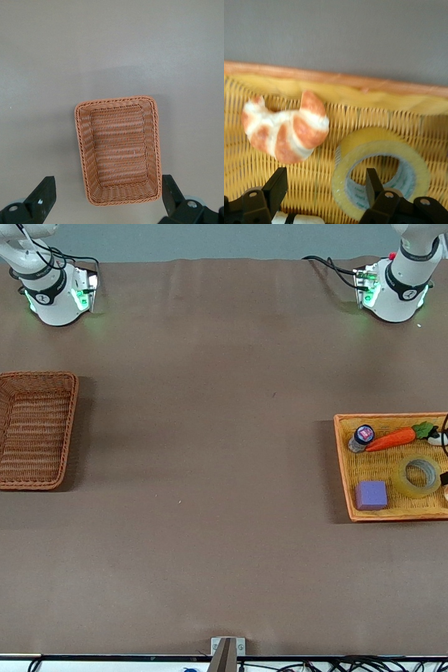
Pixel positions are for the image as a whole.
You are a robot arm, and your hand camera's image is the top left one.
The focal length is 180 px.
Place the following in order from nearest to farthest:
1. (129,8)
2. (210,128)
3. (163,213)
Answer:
(129,8)
(210,128)
(163,213)

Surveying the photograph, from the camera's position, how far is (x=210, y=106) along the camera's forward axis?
566 millimetres

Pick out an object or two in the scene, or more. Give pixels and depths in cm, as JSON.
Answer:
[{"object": "basket", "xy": [115, 100], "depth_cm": 52.8}]

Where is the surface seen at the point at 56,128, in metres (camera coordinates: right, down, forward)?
(-0.186, 0.054, 0.612)

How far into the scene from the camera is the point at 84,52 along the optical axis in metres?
0.570

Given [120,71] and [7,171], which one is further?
[7,171]

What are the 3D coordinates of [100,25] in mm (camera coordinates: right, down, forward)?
(-35, -266, 555)

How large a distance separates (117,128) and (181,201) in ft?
1.583

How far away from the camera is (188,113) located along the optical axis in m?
0.575

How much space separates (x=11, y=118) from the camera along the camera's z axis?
623 mm

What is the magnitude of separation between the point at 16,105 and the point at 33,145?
0.147m

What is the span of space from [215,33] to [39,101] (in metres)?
0.593

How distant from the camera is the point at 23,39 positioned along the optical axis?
0.579m

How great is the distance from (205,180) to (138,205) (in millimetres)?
248

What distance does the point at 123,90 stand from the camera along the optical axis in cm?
58.0

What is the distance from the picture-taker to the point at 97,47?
565 mm

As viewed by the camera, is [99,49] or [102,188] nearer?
[99,49]

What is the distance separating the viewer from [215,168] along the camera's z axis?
0.594 metres
